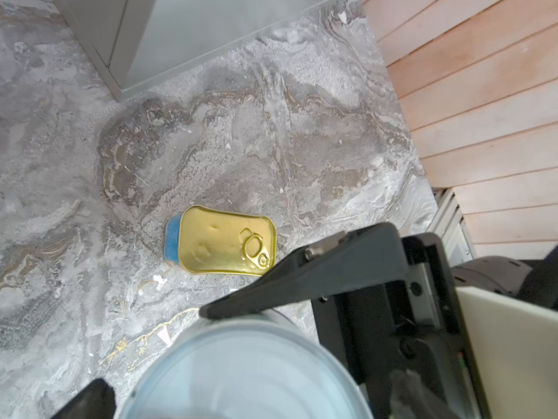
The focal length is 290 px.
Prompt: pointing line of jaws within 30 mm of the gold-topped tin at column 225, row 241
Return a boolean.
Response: false

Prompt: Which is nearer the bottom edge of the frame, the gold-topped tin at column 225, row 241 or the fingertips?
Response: the fingertips

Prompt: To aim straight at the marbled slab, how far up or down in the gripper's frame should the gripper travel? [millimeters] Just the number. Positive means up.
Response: +15

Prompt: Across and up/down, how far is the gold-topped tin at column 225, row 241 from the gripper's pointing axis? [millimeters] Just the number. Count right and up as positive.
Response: -19, -42

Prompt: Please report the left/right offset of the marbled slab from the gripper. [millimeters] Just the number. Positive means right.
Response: -173

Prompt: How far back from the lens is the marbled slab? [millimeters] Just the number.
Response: 221

